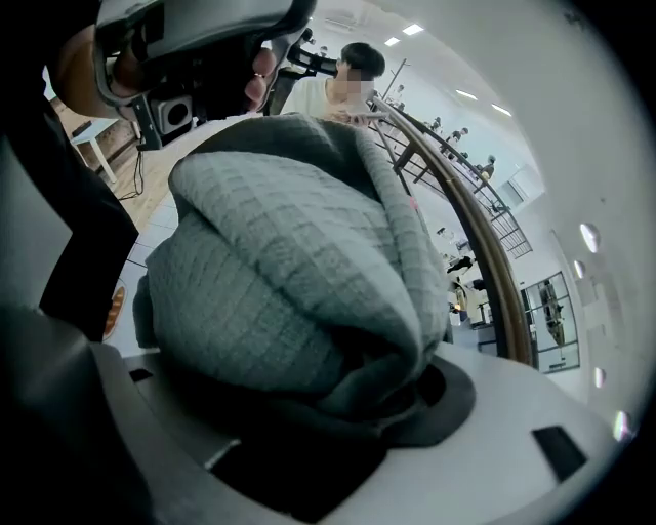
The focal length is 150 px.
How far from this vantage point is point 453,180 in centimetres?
44.0

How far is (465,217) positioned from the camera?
1.302ft

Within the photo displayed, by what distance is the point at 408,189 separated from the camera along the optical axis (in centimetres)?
69.1

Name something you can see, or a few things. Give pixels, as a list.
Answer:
- grey garment (298, 268)
